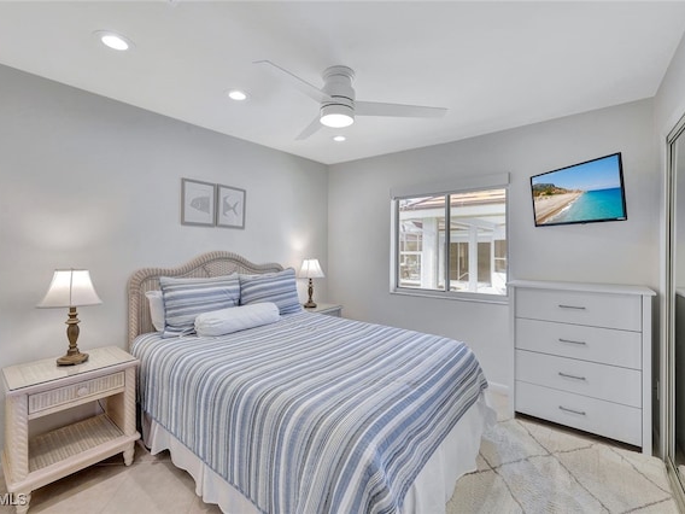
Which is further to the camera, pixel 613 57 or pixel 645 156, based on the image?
pixel 645 156

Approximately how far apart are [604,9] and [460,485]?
8.57ft

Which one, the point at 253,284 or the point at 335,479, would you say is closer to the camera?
the point at 335,479

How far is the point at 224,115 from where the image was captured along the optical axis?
8.95 feet

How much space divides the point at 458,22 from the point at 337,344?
1.96 meters

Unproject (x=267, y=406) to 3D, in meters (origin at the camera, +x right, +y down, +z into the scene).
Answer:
(-0.33, 0.65, 1.39)

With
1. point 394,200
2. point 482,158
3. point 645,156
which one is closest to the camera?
point 645,156

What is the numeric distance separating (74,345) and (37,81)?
1.76m

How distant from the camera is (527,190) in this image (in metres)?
3.04

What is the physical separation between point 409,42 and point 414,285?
2.68 m

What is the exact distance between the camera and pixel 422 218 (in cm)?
385

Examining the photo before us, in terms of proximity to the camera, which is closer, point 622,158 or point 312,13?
point 312,13

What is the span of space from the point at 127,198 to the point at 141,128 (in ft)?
1.96

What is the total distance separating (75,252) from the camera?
222 centimetres

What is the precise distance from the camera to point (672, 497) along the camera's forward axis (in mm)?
1859

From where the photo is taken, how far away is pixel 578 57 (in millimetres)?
1990

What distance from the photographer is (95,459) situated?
185 cm

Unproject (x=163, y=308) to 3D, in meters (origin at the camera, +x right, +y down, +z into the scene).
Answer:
(-1.38, 0.40, 2.42)

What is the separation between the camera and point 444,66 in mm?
2051

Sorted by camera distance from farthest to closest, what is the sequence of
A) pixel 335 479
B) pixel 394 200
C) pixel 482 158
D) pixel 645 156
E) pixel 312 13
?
pixel 394 200 > pixel 482 158 > pixel 645 156 > pixel 312 13 > pixel 335 479

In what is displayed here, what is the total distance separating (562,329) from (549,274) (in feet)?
1.99

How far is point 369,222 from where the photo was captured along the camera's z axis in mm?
4081

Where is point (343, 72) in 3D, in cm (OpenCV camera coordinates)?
(0, -115, 201)
